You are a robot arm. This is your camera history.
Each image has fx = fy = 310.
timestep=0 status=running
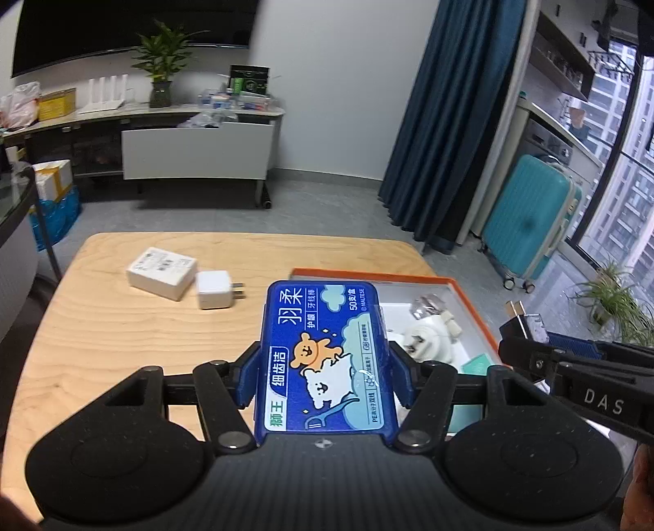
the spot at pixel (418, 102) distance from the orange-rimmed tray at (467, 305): 134 centimetres.
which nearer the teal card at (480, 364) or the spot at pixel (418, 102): The teal card at (480, 364).
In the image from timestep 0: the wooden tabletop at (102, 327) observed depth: 26 centimetres.
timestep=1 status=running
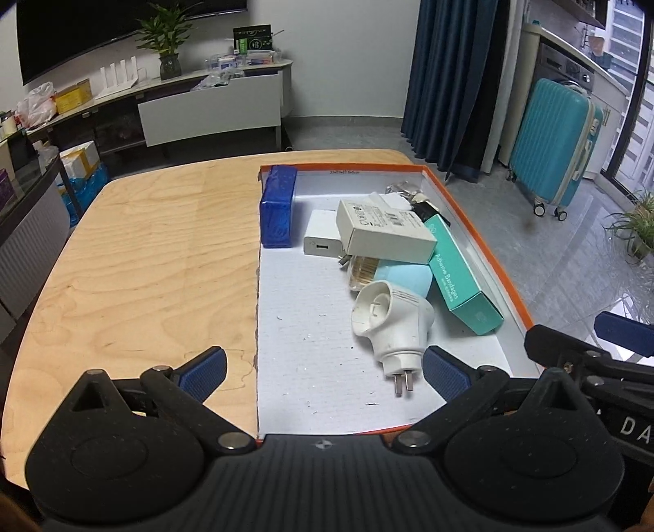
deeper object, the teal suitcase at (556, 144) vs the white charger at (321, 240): The teal suitcase.
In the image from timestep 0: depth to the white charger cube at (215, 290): 32 centimetres.
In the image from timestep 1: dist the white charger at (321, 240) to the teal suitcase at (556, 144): 128 centimetres.
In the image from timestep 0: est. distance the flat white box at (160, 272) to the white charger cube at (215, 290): 7 centimetres.
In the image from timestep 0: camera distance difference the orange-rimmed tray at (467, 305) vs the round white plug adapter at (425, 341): 9 centimetres.
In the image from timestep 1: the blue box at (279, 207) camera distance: 28 centimetres.
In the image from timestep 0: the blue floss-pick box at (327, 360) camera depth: 13 centimetres.
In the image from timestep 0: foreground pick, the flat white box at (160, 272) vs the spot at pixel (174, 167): The flat white box at (160, 272).
